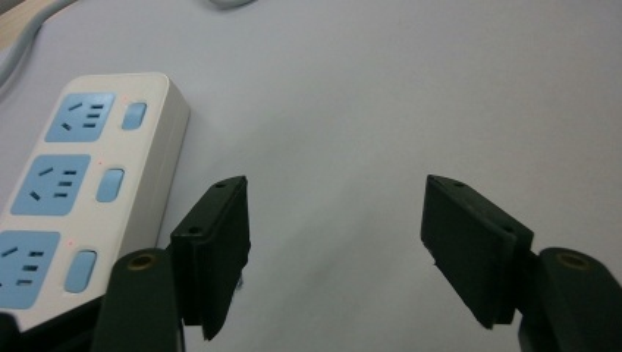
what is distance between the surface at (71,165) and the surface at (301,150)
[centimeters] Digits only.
12.4
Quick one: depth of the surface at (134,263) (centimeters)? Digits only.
6.6
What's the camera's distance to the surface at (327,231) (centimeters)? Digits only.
16.7
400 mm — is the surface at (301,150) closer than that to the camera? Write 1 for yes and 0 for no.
1
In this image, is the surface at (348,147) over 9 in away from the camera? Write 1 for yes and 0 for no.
0
